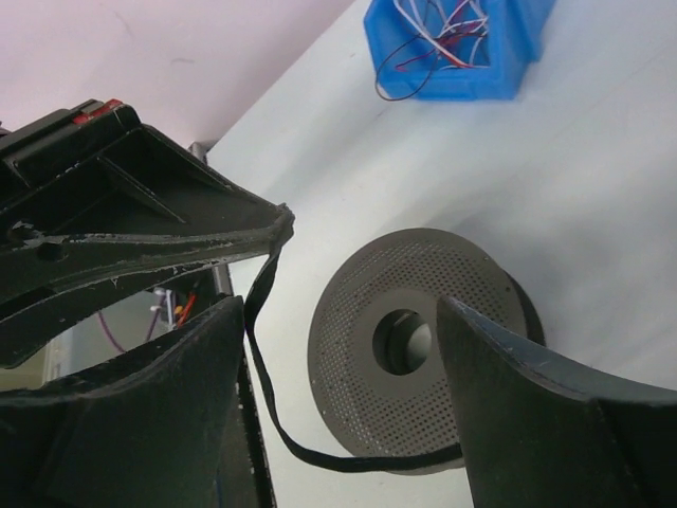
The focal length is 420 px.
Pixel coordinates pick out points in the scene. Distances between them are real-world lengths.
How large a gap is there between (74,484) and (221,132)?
2.760 feet

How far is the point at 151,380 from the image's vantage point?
0.079 metres

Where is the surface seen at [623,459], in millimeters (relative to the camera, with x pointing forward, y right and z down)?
(56, 38, 28)

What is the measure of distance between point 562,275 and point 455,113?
0.222m

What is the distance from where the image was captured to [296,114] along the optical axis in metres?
0.647

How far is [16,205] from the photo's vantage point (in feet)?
0.482

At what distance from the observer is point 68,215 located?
161mm

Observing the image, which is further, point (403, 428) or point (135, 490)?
point (403, 428)

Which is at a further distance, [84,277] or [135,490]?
[84,277]

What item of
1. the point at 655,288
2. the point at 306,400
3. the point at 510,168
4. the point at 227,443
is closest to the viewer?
the point at 655,288

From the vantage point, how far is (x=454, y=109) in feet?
1.533

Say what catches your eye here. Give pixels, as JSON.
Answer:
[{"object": "cable", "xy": [256, 357]}, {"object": "perforated grey spool", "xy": [423, 339]}]

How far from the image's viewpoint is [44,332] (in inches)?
6.39

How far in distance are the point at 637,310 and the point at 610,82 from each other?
0.689 feet

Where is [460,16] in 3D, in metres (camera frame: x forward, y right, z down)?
(0.488, 0.140, -0.287)

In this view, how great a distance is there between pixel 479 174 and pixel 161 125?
2.052 ft

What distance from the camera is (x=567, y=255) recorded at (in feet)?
1.136

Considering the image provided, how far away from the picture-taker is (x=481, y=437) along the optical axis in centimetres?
10.3
